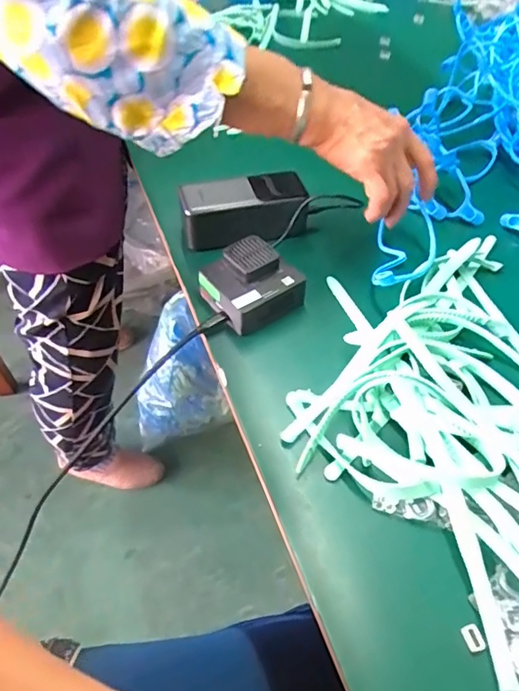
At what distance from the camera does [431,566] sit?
344mm

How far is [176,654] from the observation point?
475mm

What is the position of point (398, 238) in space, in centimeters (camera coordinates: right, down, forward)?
(15.7, -12.0, 58.0)

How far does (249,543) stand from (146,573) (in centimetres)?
21.5

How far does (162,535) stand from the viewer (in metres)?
1.079

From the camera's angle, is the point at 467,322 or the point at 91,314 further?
the point at 91,314

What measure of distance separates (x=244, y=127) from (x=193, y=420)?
80.5cm

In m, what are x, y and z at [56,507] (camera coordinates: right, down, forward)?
(-0.423, 0.336, 1.072)

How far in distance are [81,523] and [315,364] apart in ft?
2.720

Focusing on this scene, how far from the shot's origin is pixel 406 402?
1.321 feet

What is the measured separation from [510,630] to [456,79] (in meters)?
0.718

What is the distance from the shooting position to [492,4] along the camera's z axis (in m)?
1.054

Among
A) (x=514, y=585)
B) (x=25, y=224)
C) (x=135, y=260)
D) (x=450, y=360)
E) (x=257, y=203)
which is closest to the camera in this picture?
(x=514, y=585)

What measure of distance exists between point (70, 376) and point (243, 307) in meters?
0.435

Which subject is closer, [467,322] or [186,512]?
[467,322]

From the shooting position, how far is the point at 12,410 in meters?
1.243

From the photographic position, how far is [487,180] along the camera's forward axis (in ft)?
2.125

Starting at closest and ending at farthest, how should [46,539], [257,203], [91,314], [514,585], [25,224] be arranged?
1. [514,585]
2. [257,203]
3. [25,224]
4. [91,314]
5. [46,539]

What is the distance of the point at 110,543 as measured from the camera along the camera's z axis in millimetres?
1060

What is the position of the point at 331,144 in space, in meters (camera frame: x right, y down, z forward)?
(0.066, -0.184, 0.470)

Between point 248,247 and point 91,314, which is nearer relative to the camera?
point 248,247

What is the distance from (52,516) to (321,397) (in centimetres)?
85.8

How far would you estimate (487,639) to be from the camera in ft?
1.028
